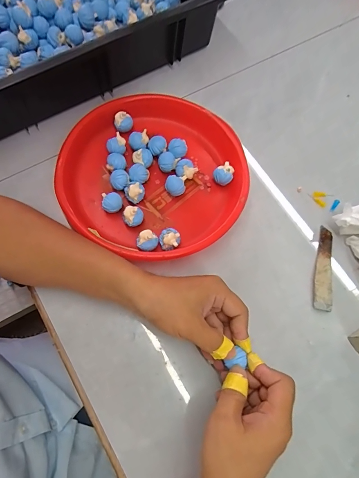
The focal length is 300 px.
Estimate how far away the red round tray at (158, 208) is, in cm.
42.8
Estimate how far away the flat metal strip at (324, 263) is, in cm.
40.7
